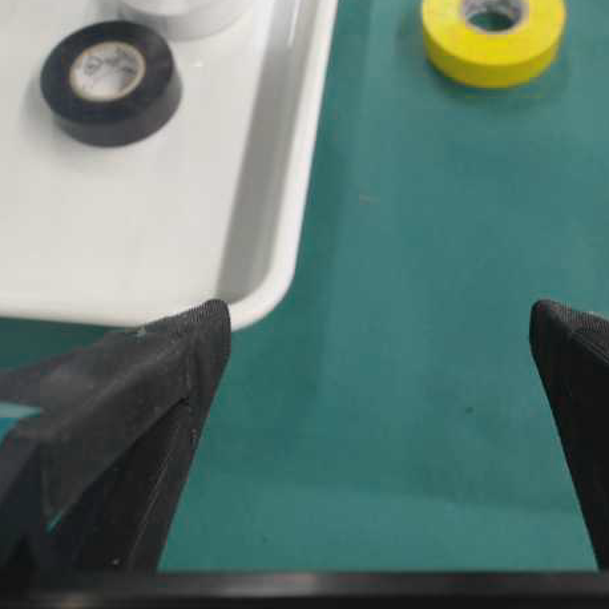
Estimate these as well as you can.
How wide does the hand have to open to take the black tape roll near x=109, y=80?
Something like 0.064 m.
